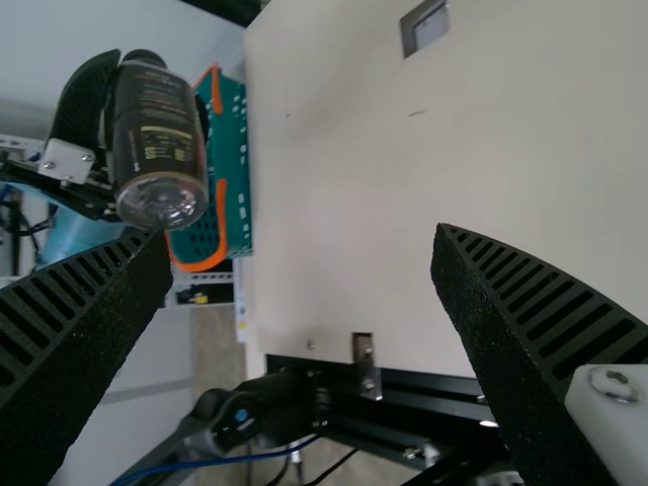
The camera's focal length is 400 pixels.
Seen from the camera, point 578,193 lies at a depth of 31.9 cm.
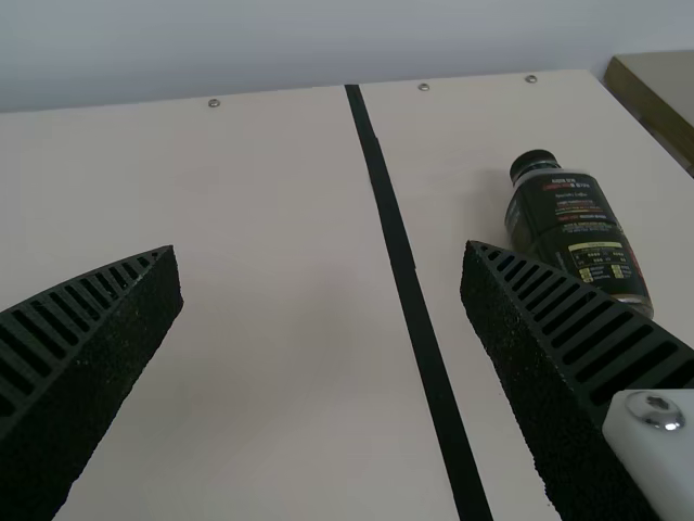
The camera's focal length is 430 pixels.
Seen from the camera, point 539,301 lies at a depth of 9.1 cm.
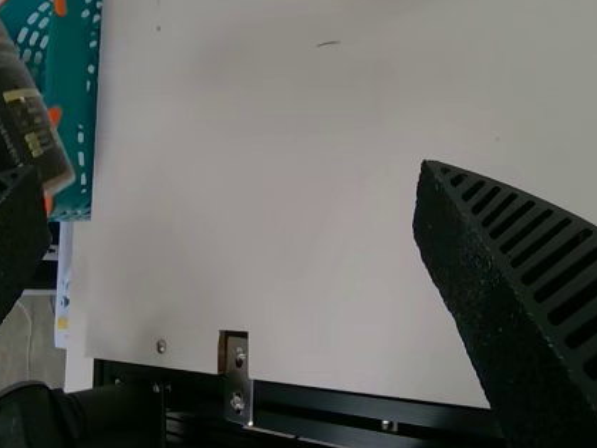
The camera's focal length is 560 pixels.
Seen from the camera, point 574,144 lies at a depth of 34.7 cm.
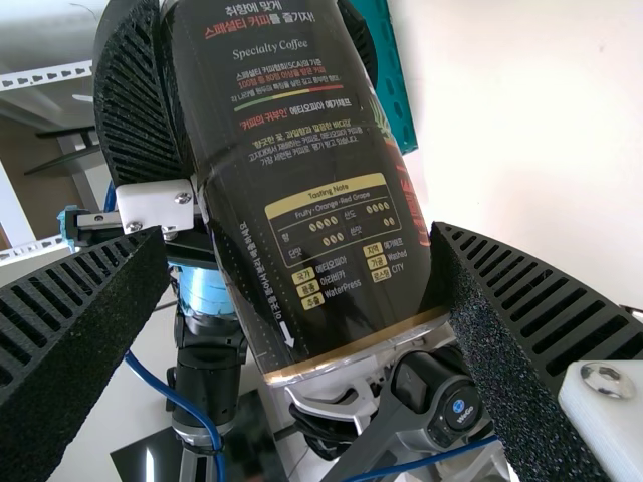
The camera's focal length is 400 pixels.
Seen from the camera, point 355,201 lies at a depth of 10.0 cm.
